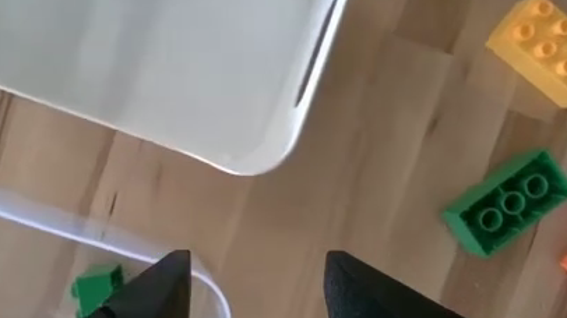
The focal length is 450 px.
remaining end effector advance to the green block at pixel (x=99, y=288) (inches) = 5
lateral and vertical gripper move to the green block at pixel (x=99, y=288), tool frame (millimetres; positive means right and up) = (-78, -76)
